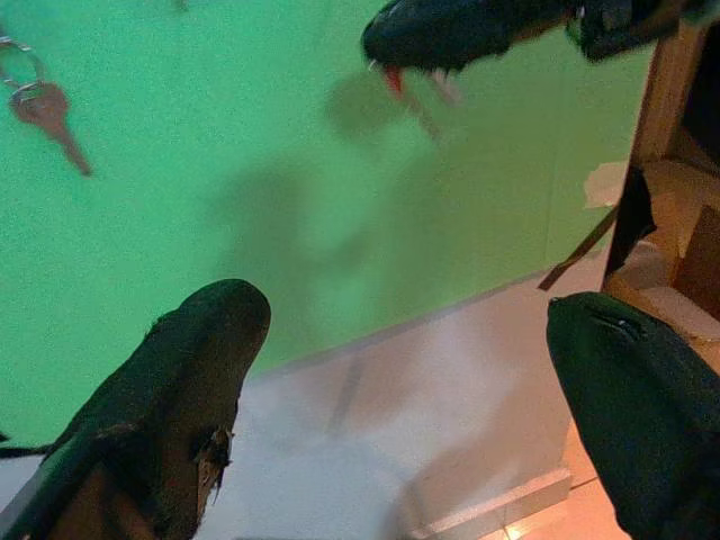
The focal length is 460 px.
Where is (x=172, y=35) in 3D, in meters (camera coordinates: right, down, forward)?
(-0.104, -0.126, 0.245)

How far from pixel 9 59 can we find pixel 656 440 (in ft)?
0.999

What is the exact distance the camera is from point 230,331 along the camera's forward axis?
8.3 cm

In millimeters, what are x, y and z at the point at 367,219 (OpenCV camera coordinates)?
(2, -37, 350)

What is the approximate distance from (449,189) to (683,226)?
2.451 feet

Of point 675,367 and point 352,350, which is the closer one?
point 675,367

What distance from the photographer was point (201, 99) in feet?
0.877

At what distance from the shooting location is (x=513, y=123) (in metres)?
0.338

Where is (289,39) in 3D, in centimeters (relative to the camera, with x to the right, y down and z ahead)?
(-4.3, -13.2, 26.3)

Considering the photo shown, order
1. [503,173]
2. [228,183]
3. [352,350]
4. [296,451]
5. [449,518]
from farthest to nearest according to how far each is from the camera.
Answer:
[449,518], [296,451], [352,350], [503,173], [228,183]

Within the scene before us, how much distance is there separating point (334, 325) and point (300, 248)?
9.0cm

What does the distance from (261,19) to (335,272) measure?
188mm

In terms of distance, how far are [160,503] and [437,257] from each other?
0.348m

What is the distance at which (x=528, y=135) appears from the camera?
35.0 centimetres

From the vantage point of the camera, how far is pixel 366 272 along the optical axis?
1.249 ft

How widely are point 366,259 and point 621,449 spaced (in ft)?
0.996

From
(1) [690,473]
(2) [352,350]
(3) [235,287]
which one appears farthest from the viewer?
(2) [352,350]

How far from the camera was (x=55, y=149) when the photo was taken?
258mm

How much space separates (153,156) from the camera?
0.278m

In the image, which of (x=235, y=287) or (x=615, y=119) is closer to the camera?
(x=235, y=287)

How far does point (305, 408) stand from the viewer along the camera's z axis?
0.463 metres

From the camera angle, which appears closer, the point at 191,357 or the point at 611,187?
the point at 191,357

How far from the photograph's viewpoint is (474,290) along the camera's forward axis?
1.428ft
